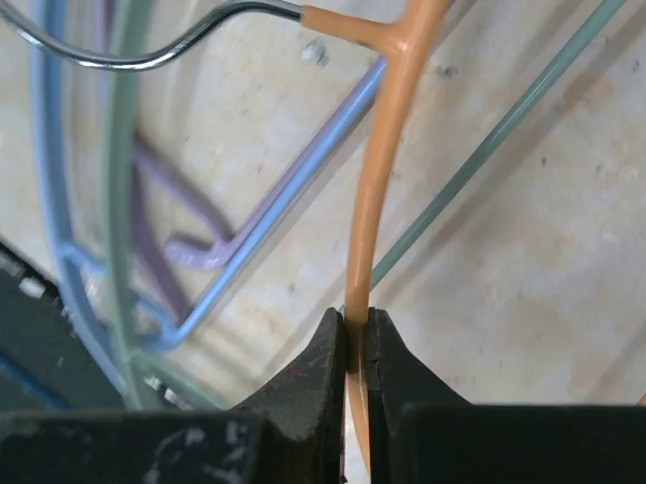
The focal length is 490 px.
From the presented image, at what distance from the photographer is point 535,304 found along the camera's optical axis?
0.165m

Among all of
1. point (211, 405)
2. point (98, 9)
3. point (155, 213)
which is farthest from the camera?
point (211, 405)

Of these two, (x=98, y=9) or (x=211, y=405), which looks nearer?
(x=98, y=9)

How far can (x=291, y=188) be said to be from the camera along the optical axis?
0.179 metres

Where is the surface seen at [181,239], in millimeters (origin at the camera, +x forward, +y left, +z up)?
(208, 58, 1)

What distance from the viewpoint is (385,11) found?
0.147 meters

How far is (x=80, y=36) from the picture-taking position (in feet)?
0.617

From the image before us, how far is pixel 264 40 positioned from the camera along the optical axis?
164 millimetres

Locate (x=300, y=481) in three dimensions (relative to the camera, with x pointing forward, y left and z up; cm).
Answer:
(4.7, 0.2, -2.3)

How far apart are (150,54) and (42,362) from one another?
0.179 meters

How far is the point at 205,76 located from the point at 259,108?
0.022m

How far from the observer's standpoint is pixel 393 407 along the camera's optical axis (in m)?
0.074

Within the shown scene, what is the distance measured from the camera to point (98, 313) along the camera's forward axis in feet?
0.774

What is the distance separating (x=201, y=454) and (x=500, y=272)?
150 mm

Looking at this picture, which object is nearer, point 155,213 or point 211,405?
point 155,213

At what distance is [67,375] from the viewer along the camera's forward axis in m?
0.266

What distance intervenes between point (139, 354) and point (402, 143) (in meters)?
0.156

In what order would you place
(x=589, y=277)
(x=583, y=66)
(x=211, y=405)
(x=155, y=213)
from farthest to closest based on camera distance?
1. (x=211, y=405)
2. (x=155, y=213)
3. (x=589, y=277)
4. (x=583, y=66)

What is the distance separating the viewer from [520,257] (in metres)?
0.160

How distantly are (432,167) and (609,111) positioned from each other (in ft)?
0.183

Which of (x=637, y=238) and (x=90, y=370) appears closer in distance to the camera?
(x=637, y=238)

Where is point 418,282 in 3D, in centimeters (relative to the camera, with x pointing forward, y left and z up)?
(17.8, -3.6, -1.5)

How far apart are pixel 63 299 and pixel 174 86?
128 millimetres
